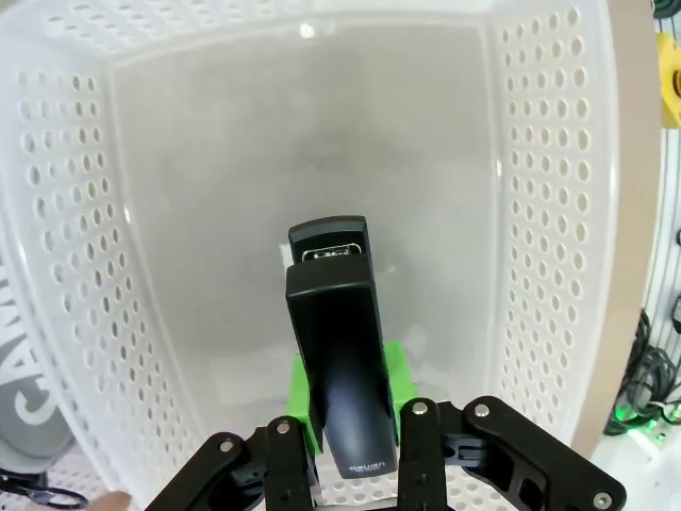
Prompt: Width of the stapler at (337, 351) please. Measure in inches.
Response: 1.0

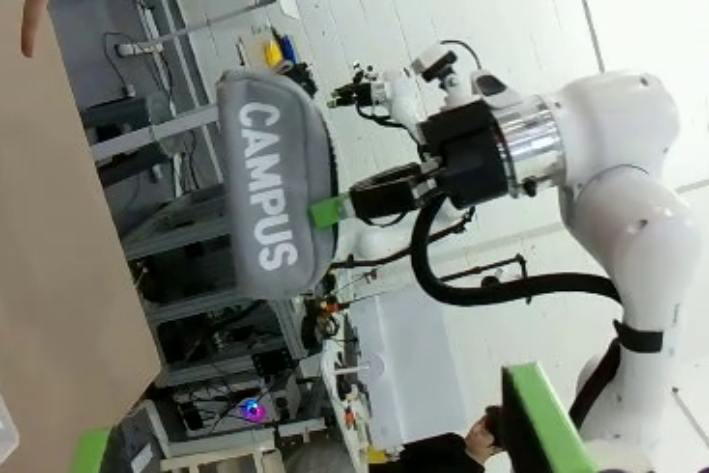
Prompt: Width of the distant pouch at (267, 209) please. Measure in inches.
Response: 4.0

